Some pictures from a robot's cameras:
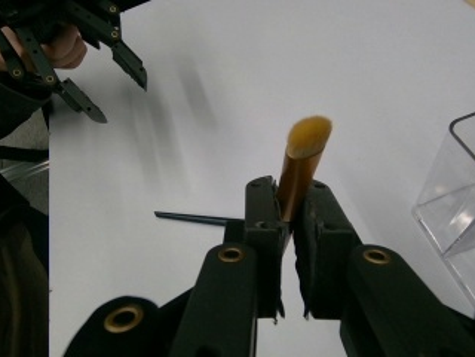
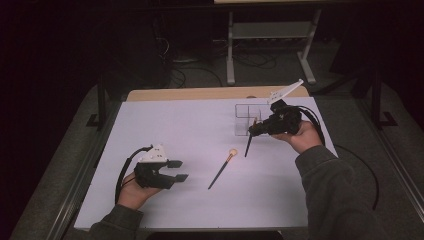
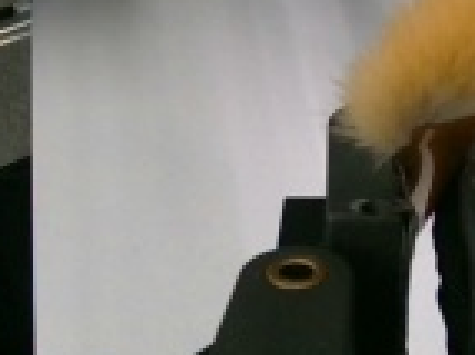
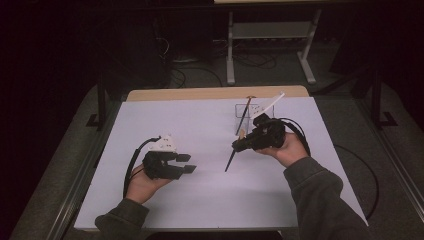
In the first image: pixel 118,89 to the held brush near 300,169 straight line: 38.9 cm
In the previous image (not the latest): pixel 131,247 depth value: 30.2 cm
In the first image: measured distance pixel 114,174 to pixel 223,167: 12.0 cm
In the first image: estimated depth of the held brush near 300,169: 8.5 cm
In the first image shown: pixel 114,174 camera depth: 34.4 cm
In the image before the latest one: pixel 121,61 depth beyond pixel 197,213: 5.3 cm
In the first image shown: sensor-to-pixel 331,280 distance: 7.6 cm
